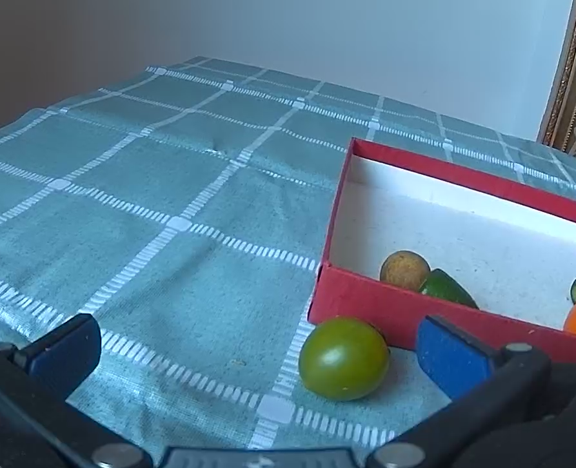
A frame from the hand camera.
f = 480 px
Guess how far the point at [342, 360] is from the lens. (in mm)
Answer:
It's roughly 173 mm from the lens.
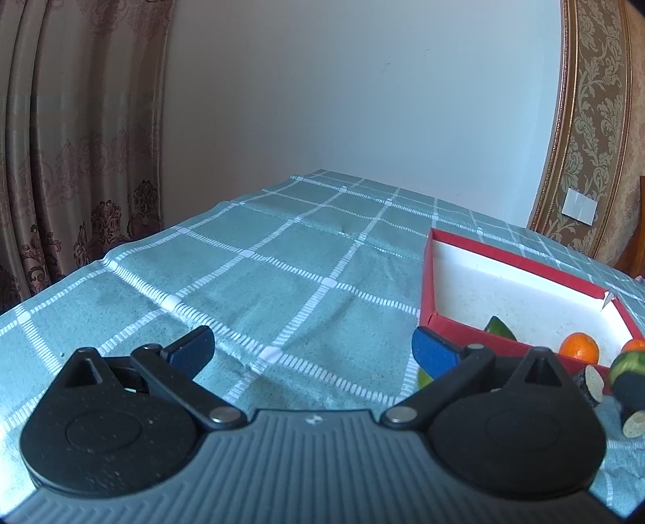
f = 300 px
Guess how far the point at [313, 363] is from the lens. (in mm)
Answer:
It's roughly 181 mm from the lens.
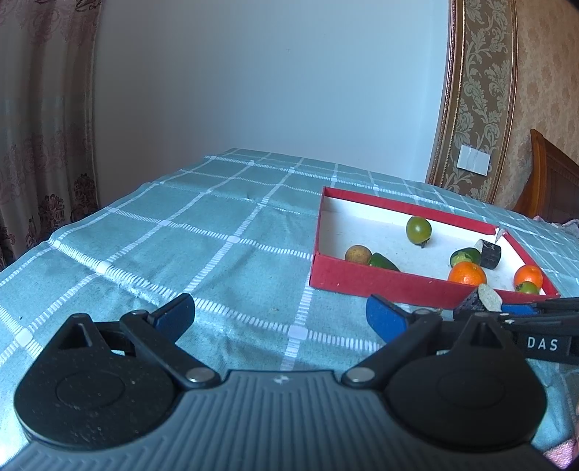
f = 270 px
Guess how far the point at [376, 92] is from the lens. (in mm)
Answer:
It's roughly 794 mm from the lens.
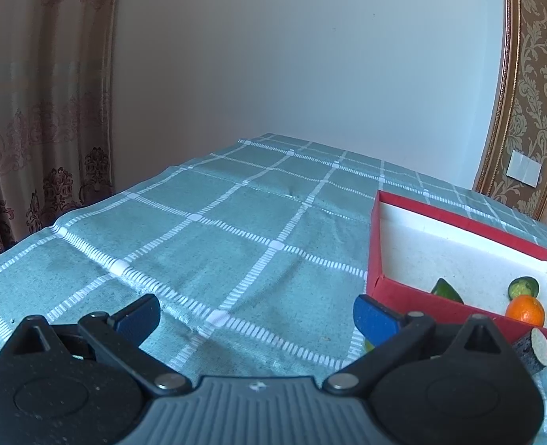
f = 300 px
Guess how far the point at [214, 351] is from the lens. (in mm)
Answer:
It's roughly 158 mm from the lens.
